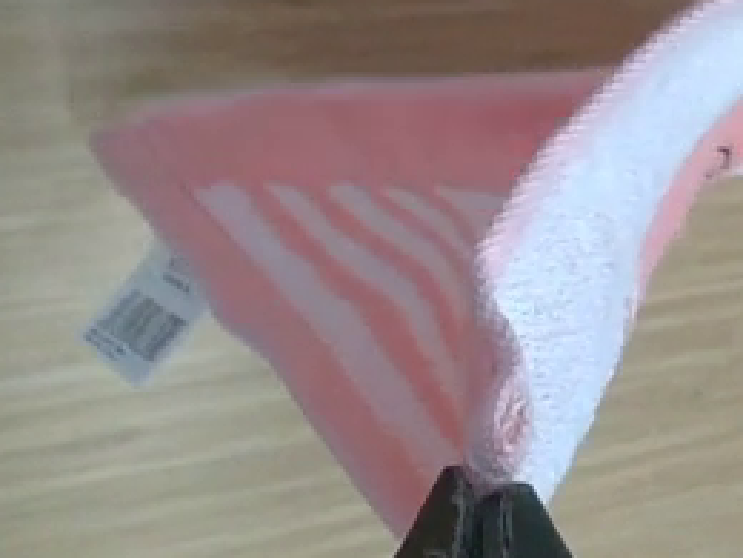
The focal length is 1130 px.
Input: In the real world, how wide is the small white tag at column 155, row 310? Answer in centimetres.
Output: roughly 2.5 centimetres
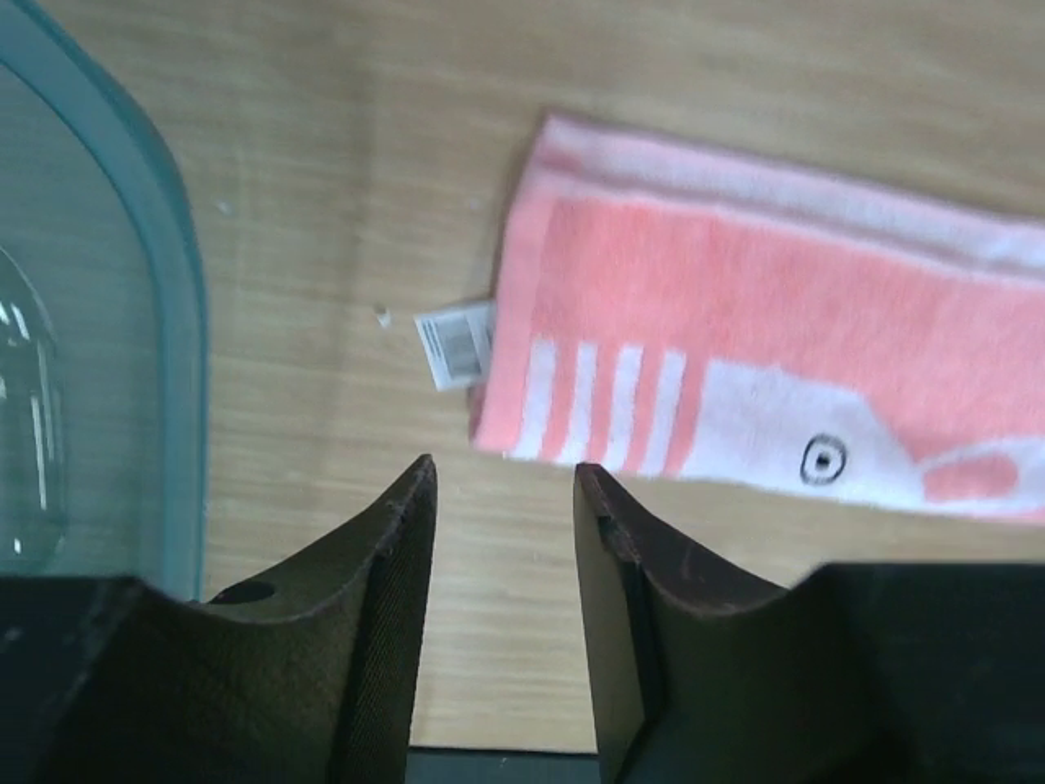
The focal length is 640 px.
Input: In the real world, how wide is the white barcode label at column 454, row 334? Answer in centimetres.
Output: roughly 2.5 centimetres
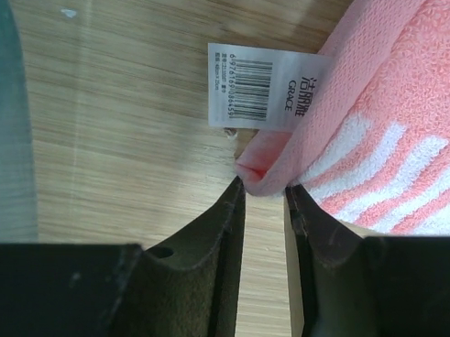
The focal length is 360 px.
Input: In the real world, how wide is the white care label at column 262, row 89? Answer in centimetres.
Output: roughly 3.4 centimetres
